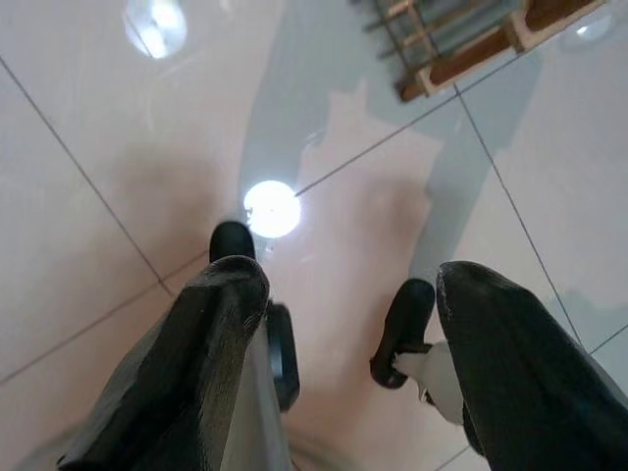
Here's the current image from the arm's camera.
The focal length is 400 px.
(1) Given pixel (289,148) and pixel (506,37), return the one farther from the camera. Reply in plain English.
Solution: Pixel (289,148) is deeper.
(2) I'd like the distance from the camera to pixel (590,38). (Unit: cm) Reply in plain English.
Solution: Somewhere near 70.8 centimetres.
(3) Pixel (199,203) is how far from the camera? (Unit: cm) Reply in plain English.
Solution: Approximately 62.8 centimetres.
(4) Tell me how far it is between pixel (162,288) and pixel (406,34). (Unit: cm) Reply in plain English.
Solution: The distance is about 57.2 centimetres.
